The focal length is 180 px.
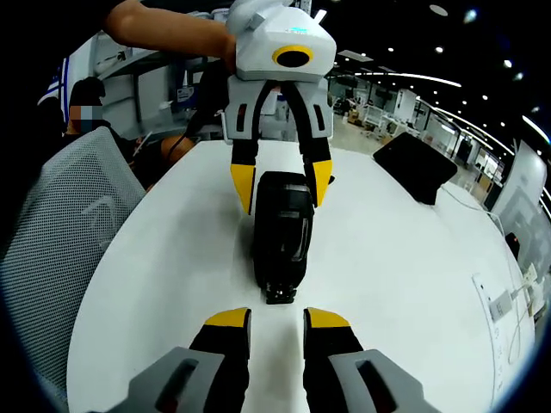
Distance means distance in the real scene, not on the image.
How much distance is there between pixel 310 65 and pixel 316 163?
0.295ft

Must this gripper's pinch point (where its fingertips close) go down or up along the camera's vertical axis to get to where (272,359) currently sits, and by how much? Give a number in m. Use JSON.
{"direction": "down", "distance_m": 0.048}

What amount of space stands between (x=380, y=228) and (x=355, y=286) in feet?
0.388

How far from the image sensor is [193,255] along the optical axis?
18.1 centimetres

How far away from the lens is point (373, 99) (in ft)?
13.745

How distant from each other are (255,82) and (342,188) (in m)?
0.238

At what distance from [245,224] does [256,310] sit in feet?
0.362

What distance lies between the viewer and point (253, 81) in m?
0.130

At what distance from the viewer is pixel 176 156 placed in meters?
0.733

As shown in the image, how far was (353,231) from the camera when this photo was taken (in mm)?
231

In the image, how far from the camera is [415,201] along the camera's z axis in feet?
1.051

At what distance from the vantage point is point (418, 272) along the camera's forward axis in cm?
18.4

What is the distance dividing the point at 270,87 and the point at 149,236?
0.729 ft

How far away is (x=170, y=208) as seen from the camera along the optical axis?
23.4 cm

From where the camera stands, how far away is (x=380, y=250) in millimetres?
209

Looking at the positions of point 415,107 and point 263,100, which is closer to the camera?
point 263,100

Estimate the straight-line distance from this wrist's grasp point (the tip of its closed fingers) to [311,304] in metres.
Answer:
0.042

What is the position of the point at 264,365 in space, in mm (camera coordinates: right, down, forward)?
(-10, 113, 109)

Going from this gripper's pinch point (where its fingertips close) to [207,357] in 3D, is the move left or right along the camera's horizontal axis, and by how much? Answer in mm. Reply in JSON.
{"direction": "left", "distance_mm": 31}

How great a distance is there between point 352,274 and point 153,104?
2.355 metres

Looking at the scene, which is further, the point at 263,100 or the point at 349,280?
the point at 349,280

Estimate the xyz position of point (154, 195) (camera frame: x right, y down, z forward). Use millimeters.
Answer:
(-207, -41, 255)

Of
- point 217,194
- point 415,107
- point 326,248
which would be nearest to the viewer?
point 326,248

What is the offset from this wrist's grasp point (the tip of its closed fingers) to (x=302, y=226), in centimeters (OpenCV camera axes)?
(1.4, -5.7, 0.6)

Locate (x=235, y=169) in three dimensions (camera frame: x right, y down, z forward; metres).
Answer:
(-0.037, -0.044, 0.153)

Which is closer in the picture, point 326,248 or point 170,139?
point 326,248

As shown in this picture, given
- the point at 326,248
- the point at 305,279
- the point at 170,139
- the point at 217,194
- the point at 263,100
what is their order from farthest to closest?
1. the point at 170,139
2. the point at 217,194
3. the point at 326,248
4. the point at 305,279
5. the point at 263,100
